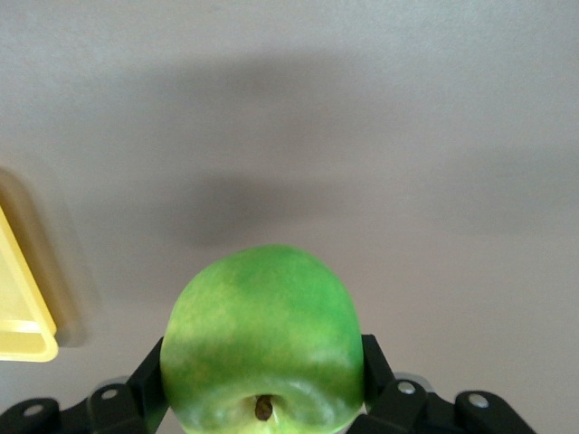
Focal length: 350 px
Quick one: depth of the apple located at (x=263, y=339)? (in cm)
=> 11.2 cm.
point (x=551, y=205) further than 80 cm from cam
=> No.
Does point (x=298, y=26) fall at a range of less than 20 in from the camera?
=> Yes.
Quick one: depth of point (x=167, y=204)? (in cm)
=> 36.4 cm.
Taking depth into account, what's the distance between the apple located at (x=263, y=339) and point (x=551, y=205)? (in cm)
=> 32.7 cm.
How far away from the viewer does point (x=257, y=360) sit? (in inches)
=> 4.4 in.
